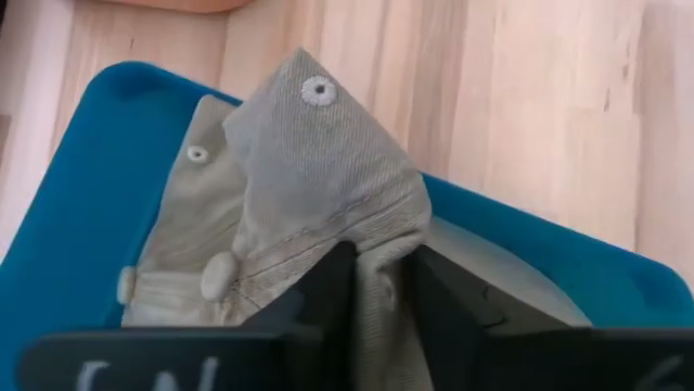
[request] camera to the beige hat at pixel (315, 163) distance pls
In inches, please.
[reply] About 4.0 inches.
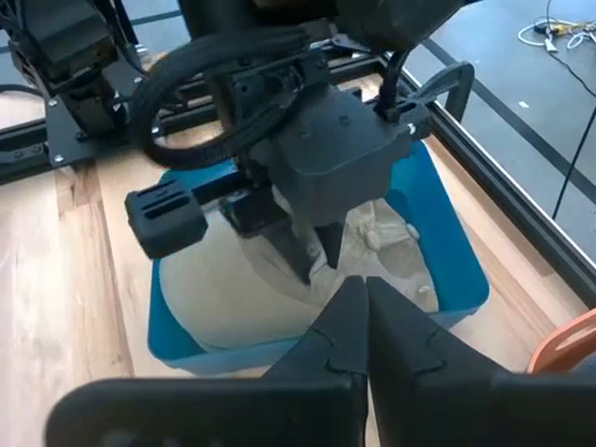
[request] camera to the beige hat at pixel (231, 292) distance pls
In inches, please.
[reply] About 12.1 inches.
